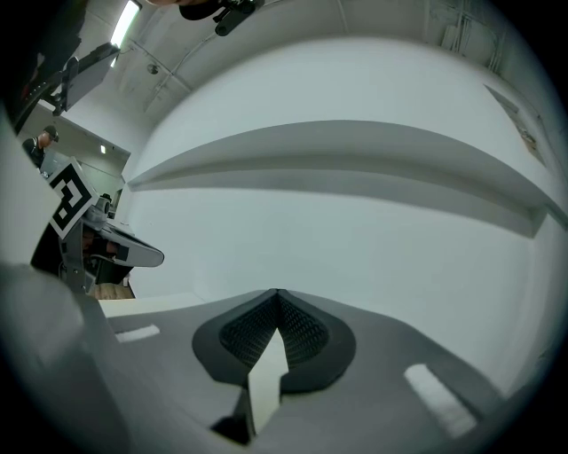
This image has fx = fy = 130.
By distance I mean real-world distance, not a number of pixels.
(1) Please give distance of the spot at (206, 229) from the spot at (264, 118).
Solution: 56.0 cm
(2) Could you work out the distance between the spot at (266, 259) and the spot at (260, 235)?
Solution: 9.4 cm
(3) Find the distance between the spot at (254, 202) and the spot at (343, 243).
Solution: 38.0 cm
(4) Estimate the distance between the camera and the spot at (266, 259).
Solution: 46.9 cm
(5) From the camera, how far is the spot at (254, 202)?
Solution: 55.2 cm
(6) Estimate the distance between the camera and the spot at (264, 118).
Solution: 40.3 cm
